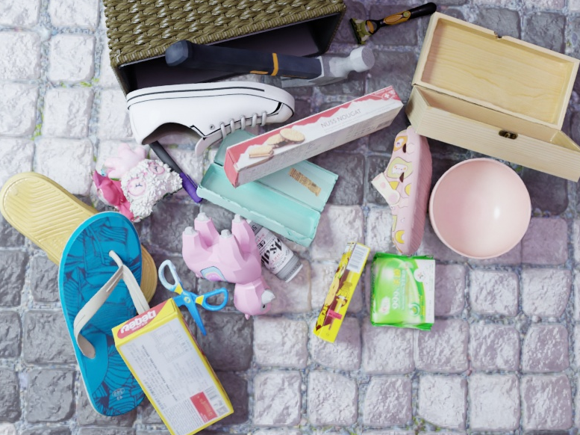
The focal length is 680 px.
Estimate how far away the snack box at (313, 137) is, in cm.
100.4
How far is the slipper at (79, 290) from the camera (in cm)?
93.8
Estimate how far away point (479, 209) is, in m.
1.000
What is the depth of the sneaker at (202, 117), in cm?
100.2
